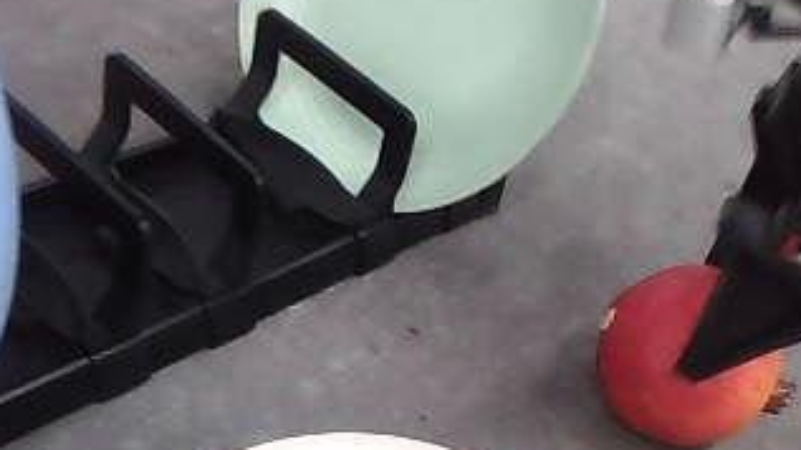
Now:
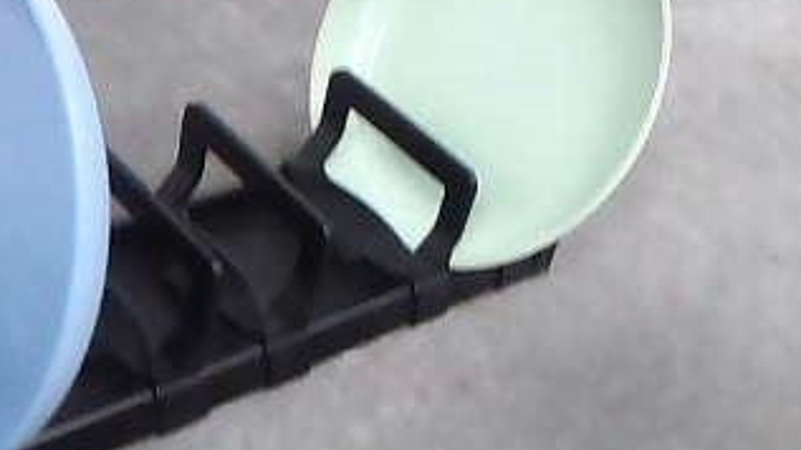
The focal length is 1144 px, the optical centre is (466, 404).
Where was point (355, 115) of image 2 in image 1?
[285, 57]
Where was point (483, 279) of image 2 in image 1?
[430, 221]
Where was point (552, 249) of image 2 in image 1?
[499, 186]
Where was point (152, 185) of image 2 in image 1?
[75, 143]
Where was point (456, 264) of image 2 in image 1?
[400, 207]
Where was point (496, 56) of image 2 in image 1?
out of view
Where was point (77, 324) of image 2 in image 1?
out of view
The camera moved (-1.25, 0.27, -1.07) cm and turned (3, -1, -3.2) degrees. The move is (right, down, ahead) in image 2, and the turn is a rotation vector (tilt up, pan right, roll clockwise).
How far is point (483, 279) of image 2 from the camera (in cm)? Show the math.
Match in image 1: (430, 221)
Lens distortion: small
Without the rotation = (430, 221) rotated by (-3, 1, 3.2) degrees = (459, 281)
Shift in x = 459 - 483 = -24 px
Pixels from centre = 459 - 466 = -7 px
Depth = (focal length * move right - pixels from centre * move ahead) / shift = (1144 * (-1.25) - (-7) * (-1.07)) / (-24) = (-1430 - 7.49) / (-24) = -1437.49 / (-24) = 59.9 cm
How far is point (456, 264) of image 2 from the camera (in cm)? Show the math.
Match in image 1: (400, 207)
Lens distortion: small
Without the rotation = (400, 207) rotated by (-3, 1, 3.2) degrees = (430, 265)
Shift in x = 430 - 456 = -26 px
Pixels from centre = 430 - 466 = -36 px
Depth = (focal length * move right - pixels from centre * move ahead) / shift = (1144 * (-1.25) - (-36) * (-1.07)) / (-26) = (-1430 - 38.52) / (-26) = -1468.52 / (-26) = 56.5 cm
